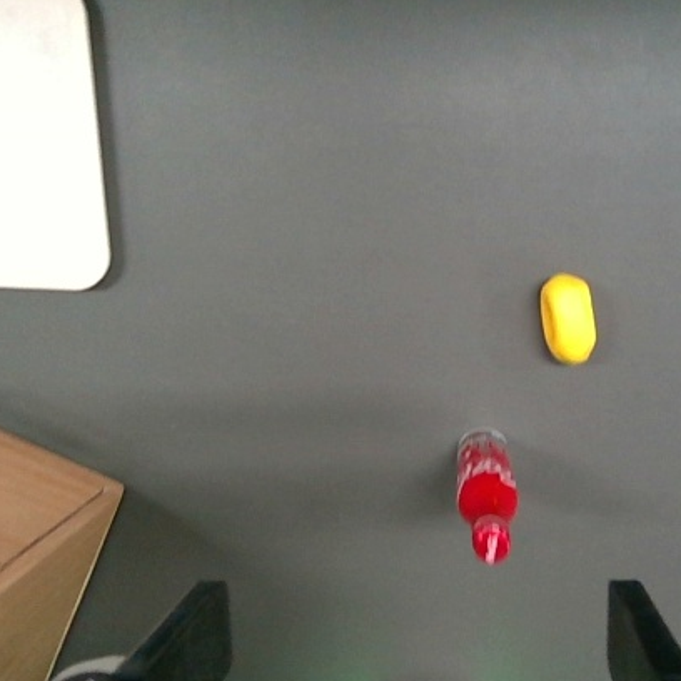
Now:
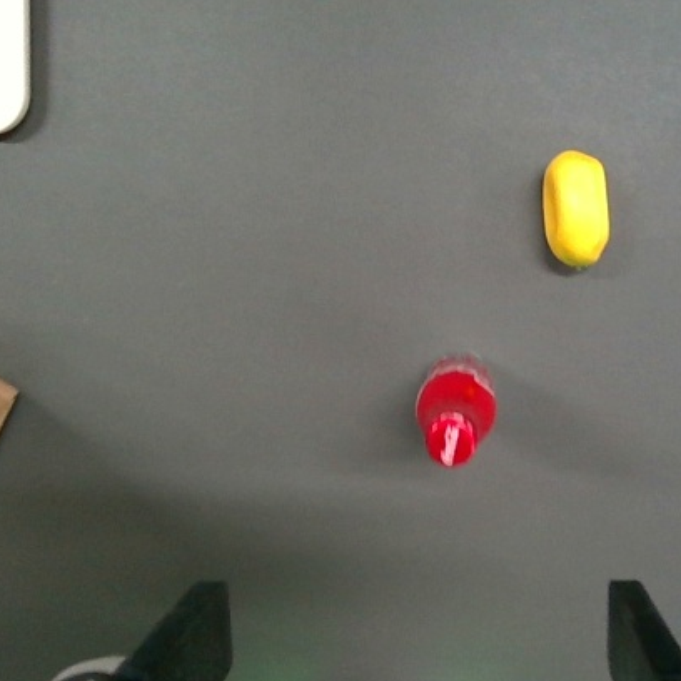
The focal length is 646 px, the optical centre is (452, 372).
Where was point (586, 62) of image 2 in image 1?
[570, 196]
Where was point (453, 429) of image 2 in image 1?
[492, 538]
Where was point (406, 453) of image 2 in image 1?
[445, 509]
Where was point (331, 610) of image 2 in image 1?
[391, 631]
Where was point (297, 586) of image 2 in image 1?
[363, 615]
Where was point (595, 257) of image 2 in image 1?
[586, 357]
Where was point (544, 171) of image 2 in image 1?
[540, 289]
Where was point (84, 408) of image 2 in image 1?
[179, 494]
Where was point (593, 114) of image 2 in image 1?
[578, 237]
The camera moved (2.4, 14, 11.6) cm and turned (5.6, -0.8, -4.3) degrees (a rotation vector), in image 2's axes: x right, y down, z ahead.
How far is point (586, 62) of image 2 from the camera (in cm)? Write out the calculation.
In image 1: (570, 196)
Lens distortion: small
With the camera's turn undone = (570, 196) rotated by (-5.6, 0.8, 4.3) degrees = (587, 271)
Parallax in y = 271 - 62 = 209 px
Pixels from centre = 271 - 372 = -101 px
Depth = (focal length × move down - pixels from centre × move ahead) / parallax = (646 × 14 - (-101) × 11.6) / 209 = (9044 - (-1171.6)) / 209 = 10215.6 / 209 = 48.9 cm
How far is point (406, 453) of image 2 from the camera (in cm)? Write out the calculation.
In image 1: (445, 509)
Lens distortion: small
With the camera's turn undone = (445, 509) rotated by (-5.6, 0.8, 4.3) degrees = (441, 576)
Parallax in y = 576 - 453 = 123 px
Pixels from centre = 576 - 372 = 204 px
Depth = (focal length × move down - pixels from centre × move ahead) / parallax = (646 × 14 - 204 × 11.6) / 123 = (9044 - 2366.4) / 123 = 6677.6 / 123 = 54.3 cm
